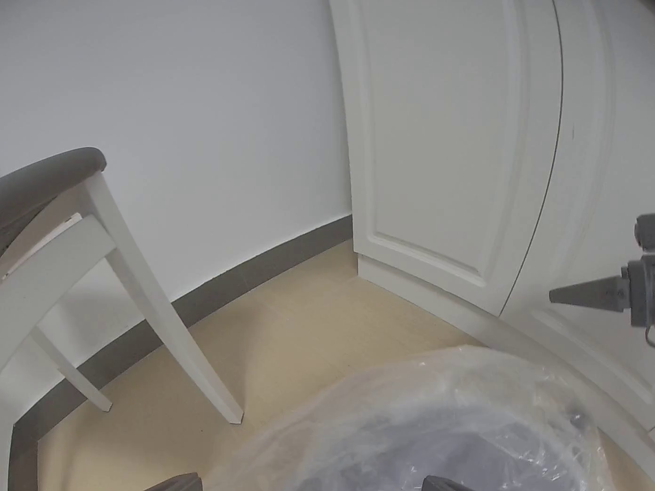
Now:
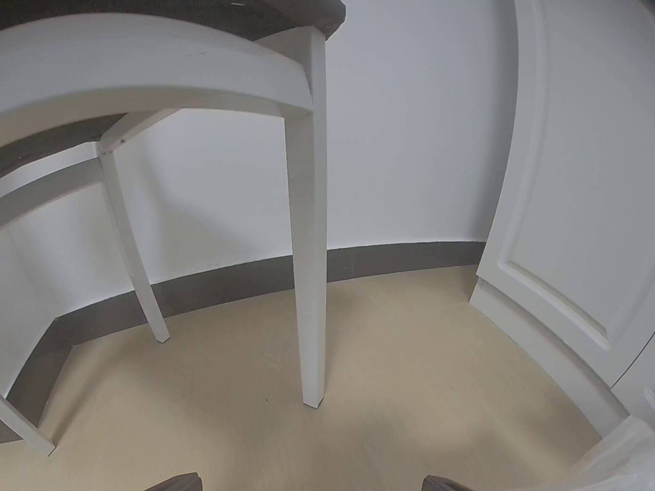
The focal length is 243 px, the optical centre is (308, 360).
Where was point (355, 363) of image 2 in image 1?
[263, 373]
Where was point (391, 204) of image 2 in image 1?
[259, 214]
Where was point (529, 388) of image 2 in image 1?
[423, 339]
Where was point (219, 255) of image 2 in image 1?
[124, 319]
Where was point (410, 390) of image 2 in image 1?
[312, 381]
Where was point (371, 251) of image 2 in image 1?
[256, 261]
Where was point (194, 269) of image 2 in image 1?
[108, 339]
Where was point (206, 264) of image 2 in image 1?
[117, 330]
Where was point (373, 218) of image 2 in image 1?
[247, 233]
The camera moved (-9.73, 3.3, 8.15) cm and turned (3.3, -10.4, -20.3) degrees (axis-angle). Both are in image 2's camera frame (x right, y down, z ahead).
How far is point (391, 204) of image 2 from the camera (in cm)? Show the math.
Match in image 1: (259, 214)
Lens distortion: too large to triangulate
Depth by eye ~ 54.1 cm
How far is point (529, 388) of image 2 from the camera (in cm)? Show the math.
Match in image 1: (423, 339)
Lens distortion: too large to triangulate
Depth by eye ~ 37.4 cm
